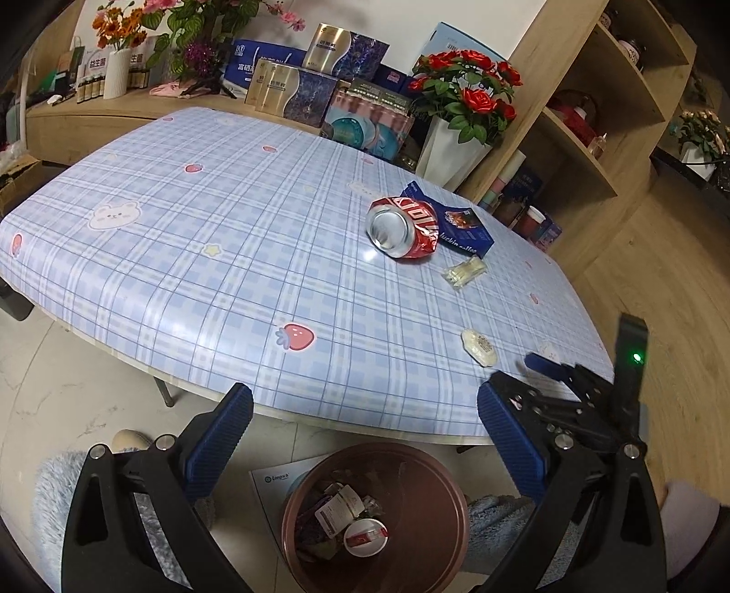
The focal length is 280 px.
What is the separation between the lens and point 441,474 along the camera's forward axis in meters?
0.341

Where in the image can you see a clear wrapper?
[466,273]

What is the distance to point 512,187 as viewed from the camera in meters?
0.886

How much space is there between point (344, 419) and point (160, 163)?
406 mm

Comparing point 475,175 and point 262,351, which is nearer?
point 262,351

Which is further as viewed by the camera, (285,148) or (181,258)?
(285,148)

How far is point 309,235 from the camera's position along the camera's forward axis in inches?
12.08

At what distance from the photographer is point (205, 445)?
6.7 cm

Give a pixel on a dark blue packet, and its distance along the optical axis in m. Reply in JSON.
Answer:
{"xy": [461, 226], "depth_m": 0.474}

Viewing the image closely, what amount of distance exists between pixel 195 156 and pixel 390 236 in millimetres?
318

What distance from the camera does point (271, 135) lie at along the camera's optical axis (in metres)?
0.478

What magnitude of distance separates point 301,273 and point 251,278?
4.9 centimetres

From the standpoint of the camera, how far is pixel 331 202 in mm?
377

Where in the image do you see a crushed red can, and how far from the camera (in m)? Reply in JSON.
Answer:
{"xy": [404, 227], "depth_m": 0.309}

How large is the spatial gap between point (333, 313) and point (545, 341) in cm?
36.4

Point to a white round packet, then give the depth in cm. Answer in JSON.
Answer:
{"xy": [479, 348], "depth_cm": 28.3}

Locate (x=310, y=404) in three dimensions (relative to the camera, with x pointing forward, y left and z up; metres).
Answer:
(0.201, 0.040, -0.077)

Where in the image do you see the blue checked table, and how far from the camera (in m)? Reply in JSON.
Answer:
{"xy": [183, 228], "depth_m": 0.235}

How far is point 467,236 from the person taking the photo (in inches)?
17.61

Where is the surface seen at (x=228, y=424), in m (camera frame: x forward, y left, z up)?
(0.085, 0.048, -0.043)

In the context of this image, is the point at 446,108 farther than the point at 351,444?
No

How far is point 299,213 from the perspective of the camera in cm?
32.8

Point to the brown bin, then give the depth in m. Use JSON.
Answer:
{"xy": [374, 516], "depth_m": 0.455}
